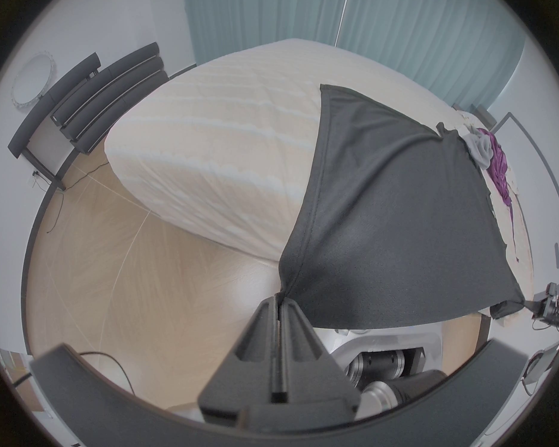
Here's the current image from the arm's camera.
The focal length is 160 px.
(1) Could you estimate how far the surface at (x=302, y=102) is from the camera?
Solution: about 246 millimetres
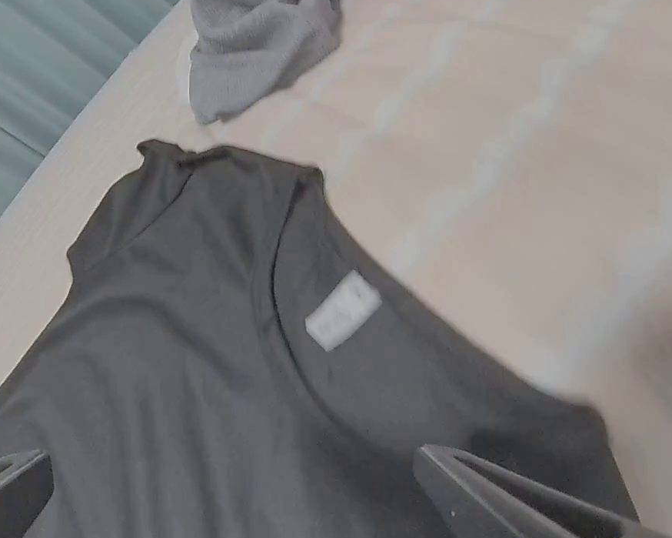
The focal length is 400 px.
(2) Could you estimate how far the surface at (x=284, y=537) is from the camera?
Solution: about 135 millimetres
